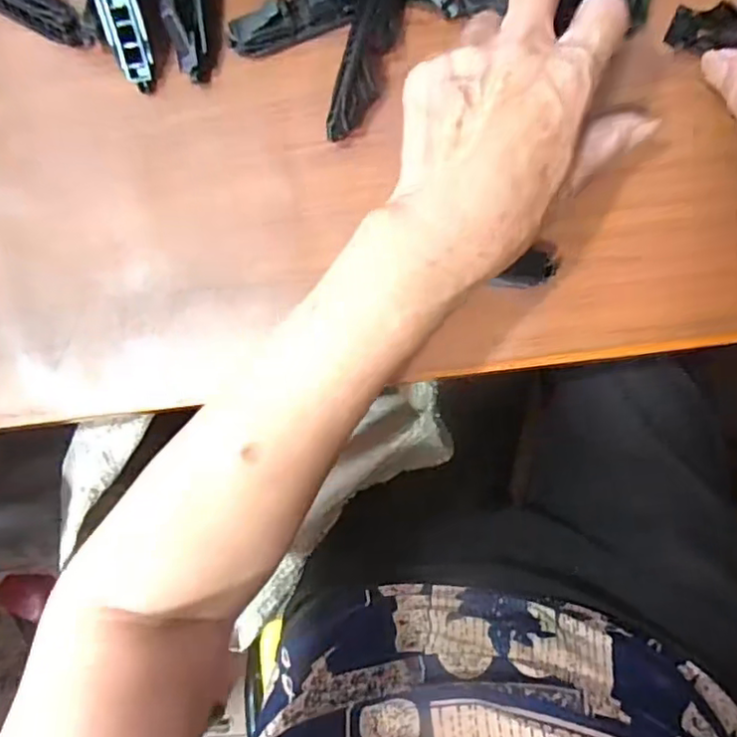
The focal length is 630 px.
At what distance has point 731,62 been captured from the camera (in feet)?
1.010

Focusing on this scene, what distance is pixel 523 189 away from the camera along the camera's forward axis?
269mm

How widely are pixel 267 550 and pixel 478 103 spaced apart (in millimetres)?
208

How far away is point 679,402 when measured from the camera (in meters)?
0.432

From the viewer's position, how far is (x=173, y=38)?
0.356m

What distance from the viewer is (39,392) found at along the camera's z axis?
36.3cm

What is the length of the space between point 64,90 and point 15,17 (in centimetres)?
4.3

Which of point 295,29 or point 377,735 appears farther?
point 295,29

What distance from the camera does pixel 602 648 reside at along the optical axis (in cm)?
33.6

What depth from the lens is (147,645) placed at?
232 mm

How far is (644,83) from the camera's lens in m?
0.341

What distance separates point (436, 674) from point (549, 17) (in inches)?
12.42

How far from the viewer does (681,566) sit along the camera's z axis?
40.9cm

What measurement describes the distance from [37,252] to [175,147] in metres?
0.098

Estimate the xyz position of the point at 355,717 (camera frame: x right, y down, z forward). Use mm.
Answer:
(-6, 170, 283)

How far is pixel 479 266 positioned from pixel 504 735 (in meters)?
0.210

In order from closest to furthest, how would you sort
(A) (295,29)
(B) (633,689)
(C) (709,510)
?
(B) (633,689)
(A) (295,29)
(C) (709,510)

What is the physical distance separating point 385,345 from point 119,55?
0.230m

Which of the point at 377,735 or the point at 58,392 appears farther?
the point at 58,392

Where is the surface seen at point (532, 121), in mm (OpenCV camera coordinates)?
(67, -97, 269)

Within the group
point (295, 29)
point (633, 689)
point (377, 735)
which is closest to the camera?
point (377, 735)

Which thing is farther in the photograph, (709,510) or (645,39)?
(709,510)

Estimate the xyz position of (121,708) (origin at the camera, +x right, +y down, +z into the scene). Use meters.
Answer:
(-0.088, 0.122, 0.210)
